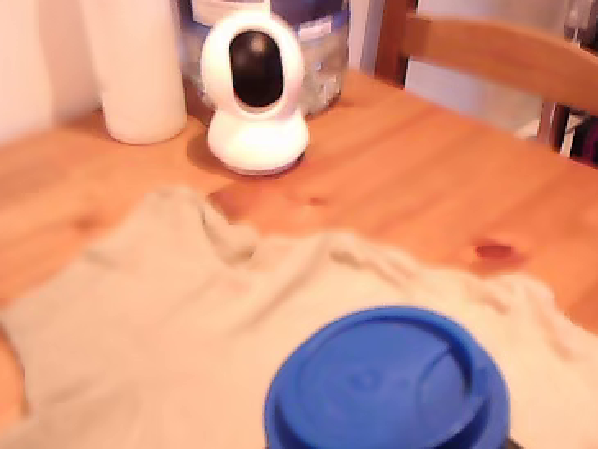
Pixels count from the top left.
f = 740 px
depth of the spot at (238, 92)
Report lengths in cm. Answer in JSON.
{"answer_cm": 57.4}
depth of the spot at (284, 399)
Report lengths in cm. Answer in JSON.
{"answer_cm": 10.3}
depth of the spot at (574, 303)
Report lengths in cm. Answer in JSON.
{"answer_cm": 47.2}
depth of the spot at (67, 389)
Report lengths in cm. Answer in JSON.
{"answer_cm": 41.7}
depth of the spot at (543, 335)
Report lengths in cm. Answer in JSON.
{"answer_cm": 43.7}
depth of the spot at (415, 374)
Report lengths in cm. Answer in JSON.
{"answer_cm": 10.4}
